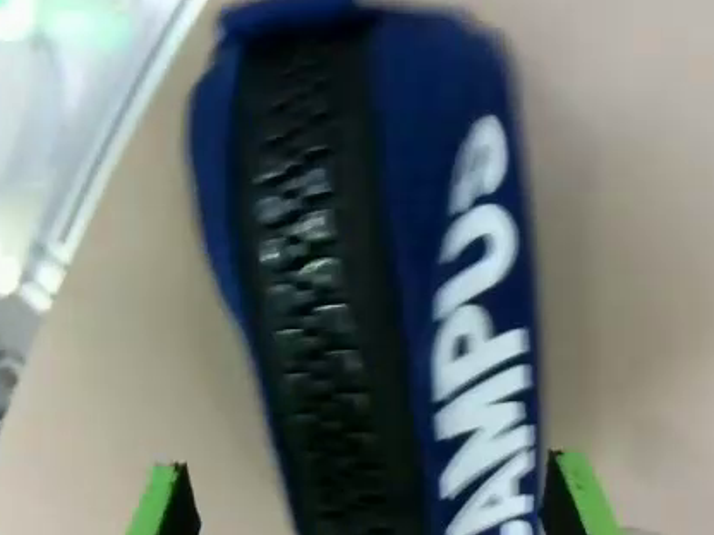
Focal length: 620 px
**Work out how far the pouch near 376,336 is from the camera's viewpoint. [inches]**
4.1

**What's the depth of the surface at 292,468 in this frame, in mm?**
113

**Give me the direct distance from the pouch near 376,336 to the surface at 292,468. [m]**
0.032

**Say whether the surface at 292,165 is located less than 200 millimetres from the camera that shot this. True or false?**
true

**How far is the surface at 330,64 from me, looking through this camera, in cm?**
10.8

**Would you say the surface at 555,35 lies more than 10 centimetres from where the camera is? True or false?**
true

